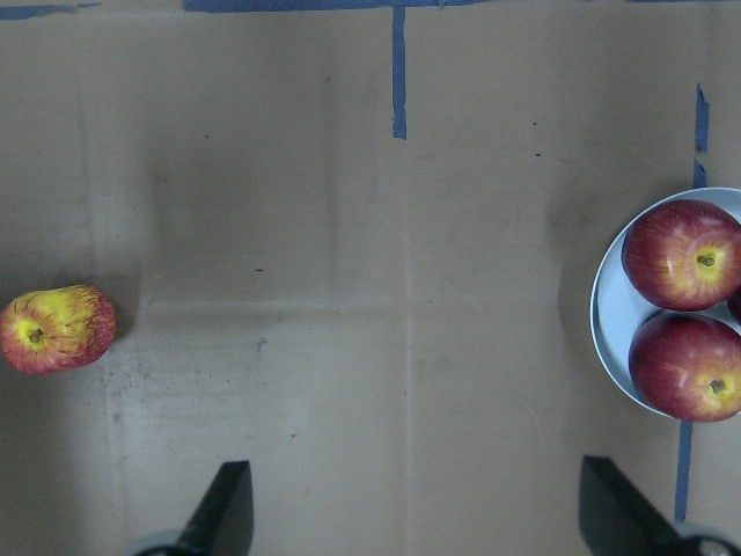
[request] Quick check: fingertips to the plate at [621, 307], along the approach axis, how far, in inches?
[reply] 10.6 inches
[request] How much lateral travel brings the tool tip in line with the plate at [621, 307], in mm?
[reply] right 183 millimeters
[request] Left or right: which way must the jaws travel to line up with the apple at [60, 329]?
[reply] left
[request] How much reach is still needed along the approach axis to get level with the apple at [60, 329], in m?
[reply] 0.218 meters
